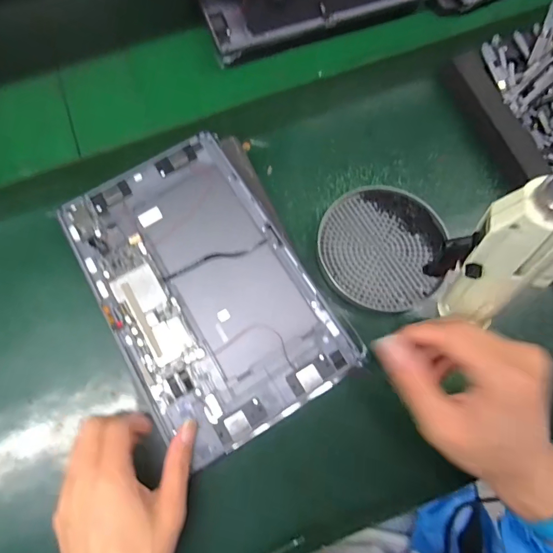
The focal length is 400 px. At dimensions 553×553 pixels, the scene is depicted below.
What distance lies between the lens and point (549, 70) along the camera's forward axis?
40.1cm

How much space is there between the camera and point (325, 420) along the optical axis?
349 millimetres

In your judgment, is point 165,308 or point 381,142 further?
point 381,142

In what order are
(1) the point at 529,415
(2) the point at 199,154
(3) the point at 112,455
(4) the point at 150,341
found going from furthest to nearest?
(2) the point at 199,154 → (4) the point at 150,341 → (3) the point at 112,455 → (1) the point at 529,415

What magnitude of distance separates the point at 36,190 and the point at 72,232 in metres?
0.073

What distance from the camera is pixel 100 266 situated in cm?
35.3

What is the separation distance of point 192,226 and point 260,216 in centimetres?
6.4

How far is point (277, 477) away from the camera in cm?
34.0

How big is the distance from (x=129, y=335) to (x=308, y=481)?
7.30 inches

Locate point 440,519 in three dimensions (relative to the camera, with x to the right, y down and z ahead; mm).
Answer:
(176, 263, 497)

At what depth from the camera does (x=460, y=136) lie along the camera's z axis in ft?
1.365

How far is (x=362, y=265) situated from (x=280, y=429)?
0.157 metres

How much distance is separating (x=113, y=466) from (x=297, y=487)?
5.70 inches

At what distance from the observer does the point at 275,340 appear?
347 mm

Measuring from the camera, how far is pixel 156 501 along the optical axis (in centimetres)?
28.8

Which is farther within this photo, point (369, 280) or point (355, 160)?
point (355, 160)

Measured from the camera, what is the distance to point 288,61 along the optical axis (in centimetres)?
43.3

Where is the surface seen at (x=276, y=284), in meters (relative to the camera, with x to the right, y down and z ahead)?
(-0.001, 0.006, 0.359)

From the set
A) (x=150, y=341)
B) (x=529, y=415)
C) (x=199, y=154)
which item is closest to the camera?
(x=529, y=415)

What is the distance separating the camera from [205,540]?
32.4 centimetres

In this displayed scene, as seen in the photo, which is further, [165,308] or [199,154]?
[199,154]

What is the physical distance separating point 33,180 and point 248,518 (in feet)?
1.202

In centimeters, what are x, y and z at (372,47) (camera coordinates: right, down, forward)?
(10.6, -25.6, 43.9)
